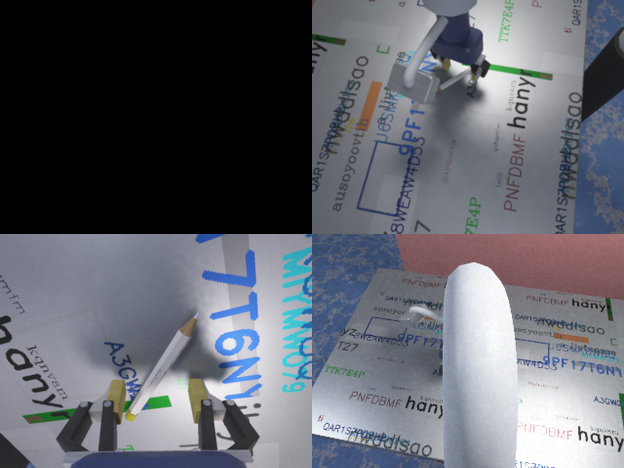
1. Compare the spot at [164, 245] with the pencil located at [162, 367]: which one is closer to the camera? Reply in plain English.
Comparing how far the spot at [164, 245] and the pencil located at [162, 367] are from the camera, the nearer is the spot at [164, 245].
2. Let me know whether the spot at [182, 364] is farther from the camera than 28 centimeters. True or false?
false
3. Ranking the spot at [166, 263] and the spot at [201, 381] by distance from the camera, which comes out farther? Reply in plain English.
Comparing the spot at [201, 381] and the spot at [166, 263], the more distant object is the spot at [201, 381].
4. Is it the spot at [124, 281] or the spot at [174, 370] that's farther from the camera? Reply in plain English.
From the camera's viewpoint, the farther of the spot at [124, 281] and the spot at [174, 370] is the spot at [174, 370].
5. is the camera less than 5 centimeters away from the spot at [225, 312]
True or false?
false
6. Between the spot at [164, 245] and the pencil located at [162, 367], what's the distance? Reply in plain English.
The straight-line distance between the spot at [164, 245] and the pencil located at [162, 367] is 7.6 centimeters.
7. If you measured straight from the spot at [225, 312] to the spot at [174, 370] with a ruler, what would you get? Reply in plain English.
In the real scene, the spot at [225, 312] and the spot at [174, 370] are separated by 5.6 centimeters, point to point.
